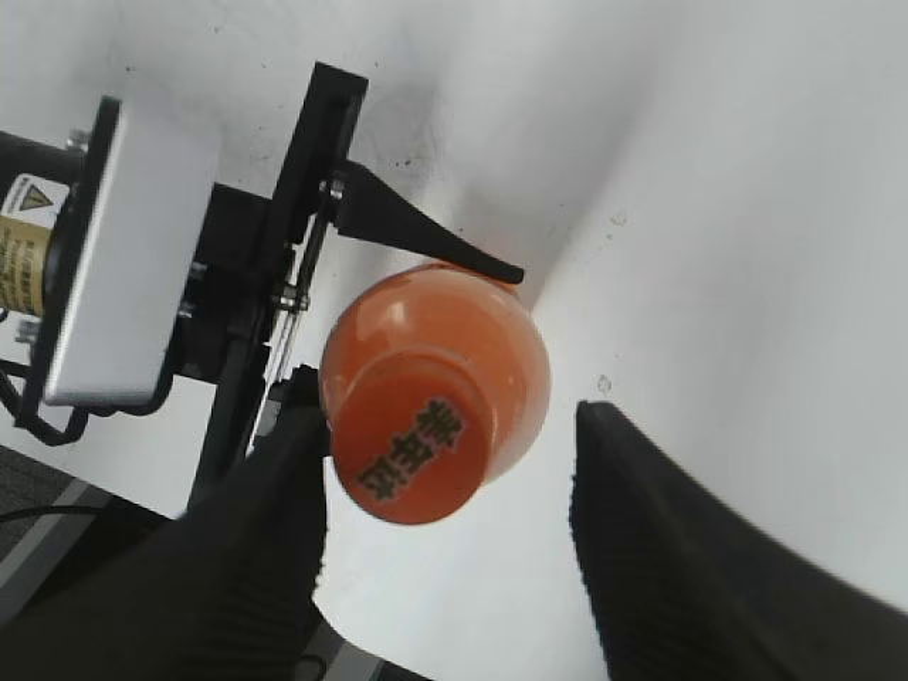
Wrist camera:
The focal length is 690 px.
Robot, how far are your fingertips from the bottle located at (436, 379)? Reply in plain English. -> From the end effector fingertips to the bottle located at (436, 379) it is 0.015 m.
